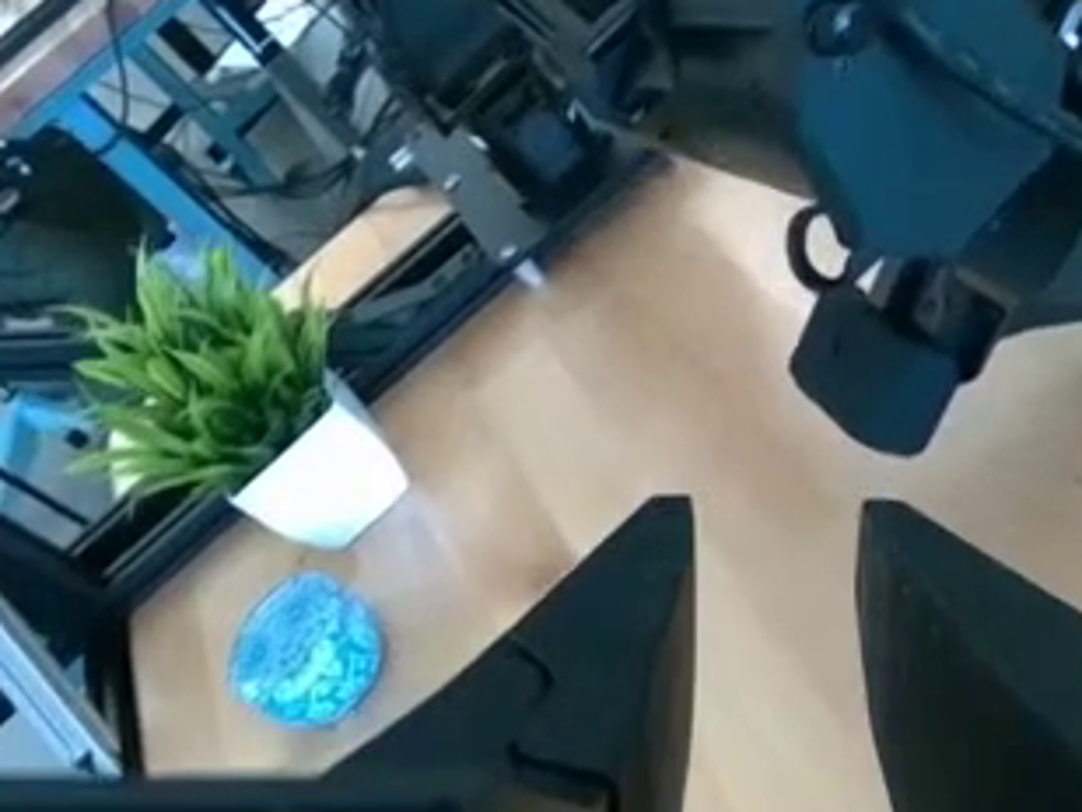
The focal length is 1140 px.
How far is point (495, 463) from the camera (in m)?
0.55
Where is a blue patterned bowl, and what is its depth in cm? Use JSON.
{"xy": [309, 642], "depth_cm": 47.7}
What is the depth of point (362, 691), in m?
0.49
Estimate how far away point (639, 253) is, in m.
0.60
